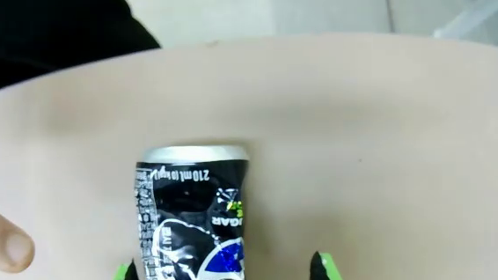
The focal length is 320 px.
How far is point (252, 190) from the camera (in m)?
0.168
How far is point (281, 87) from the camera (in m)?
0.163
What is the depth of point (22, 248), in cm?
7.4
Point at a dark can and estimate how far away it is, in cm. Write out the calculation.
Position in the image: (187, 188)
Opposite edges: (143, 264), (243, 257)
Span in the image = sqrt((243 - 143)**2 + (264 - 257)**2) = 100 px
Real span ~ 4.2 cm
Depth = focal length * real span / span in the image = 320 * 4.2 / 100 = 13.4 cm
